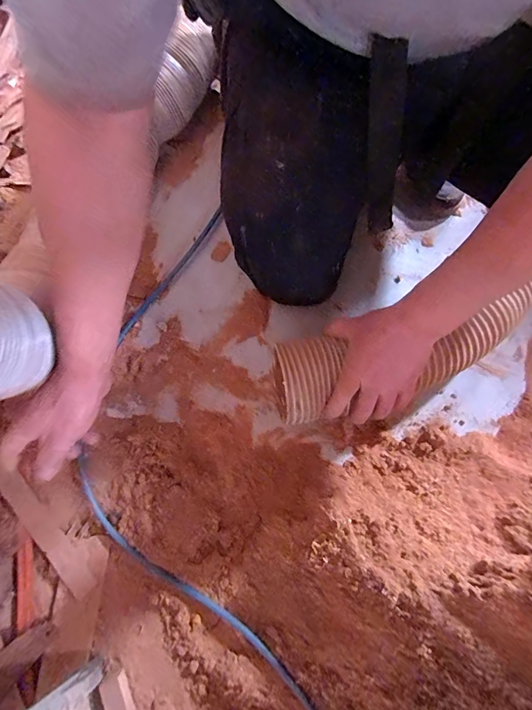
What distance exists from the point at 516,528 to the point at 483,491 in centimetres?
6.1

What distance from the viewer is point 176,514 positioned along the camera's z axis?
0.469 m

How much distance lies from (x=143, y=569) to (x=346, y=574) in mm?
242

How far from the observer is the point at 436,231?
62.8 centimetres

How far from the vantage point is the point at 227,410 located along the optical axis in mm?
527

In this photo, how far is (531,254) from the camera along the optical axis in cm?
29.3

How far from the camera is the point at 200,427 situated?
1.691 feet

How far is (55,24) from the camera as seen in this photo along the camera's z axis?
8.58 inches

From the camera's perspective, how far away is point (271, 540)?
17.51 inches

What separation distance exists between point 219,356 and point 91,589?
324 millimetres

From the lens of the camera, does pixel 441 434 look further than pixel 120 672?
Yes

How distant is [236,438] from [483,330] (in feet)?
1.119

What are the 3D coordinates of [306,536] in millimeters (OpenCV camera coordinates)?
(45, 199, 417)

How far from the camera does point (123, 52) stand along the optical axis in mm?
227

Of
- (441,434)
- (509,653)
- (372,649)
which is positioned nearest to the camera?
(509,653)

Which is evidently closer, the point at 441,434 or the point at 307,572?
the point at 307,572

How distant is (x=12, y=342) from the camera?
1.002ft

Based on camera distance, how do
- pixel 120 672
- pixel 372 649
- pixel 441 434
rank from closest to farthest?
pixel 372 649 < pixel 120 672 < pixel 441 434

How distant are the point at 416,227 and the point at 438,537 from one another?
0.470 metres

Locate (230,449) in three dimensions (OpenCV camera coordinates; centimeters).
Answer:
(-4.7, 12.6, 50.7)

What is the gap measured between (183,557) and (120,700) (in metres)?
0.154

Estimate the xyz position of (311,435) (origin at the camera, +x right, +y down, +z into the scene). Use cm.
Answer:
(6.2, 11.0, 52.3)

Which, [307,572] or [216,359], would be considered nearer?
[307,572]
